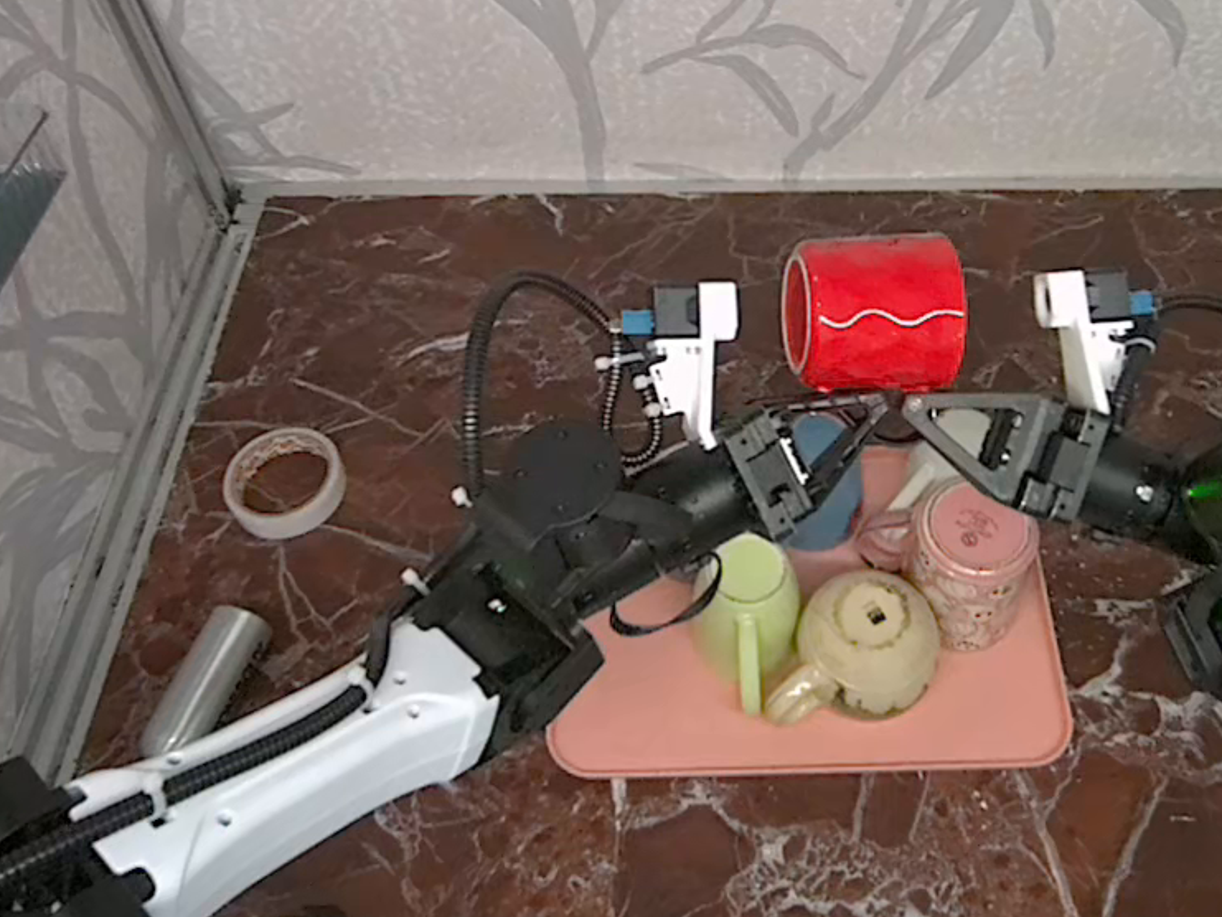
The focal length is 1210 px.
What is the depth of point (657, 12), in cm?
112.8
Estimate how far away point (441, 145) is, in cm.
124.4
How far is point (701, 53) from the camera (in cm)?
116.7
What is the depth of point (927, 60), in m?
1.171
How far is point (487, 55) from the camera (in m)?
1.165
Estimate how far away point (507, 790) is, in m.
0.861
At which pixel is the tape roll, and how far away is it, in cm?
(309, 517), 98.7 cm
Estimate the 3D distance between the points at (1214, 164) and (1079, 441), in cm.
73.3
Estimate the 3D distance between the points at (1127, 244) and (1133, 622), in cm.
41.3
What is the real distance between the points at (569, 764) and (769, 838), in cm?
14.9
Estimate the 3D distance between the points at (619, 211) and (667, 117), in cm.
10.7
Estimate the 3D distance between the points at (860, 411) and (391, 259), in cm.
66.3
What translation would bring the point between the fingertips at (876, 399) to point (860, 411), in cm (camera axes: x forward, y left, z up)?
-0.9, 1.0, -0.6
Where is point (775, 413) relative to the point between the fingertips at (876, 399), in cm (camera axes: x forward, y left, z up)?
-3.6, 5.8, -0.4
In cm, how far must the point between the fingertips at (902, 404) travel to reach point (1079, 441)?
10.2
